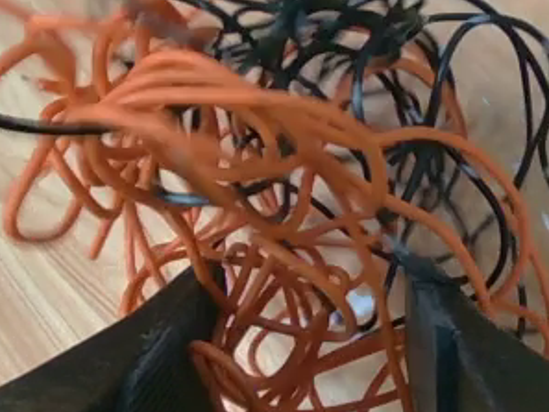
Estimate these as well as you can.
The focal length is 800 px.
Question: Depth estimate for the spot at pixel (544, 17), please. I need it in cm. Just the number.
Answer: 17.1

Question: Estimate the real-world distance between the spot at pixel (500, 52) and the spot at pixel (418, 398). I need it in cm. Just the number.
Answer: 9.1

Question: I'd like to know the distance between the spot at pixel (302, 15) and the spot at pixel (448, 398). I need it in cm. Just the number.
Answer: 8.3

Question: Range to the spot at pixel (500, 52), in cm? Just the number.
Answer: 17.5

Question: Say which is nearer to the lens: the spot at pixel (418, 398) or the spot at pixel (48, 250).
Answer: spot at pixel (418, 398)

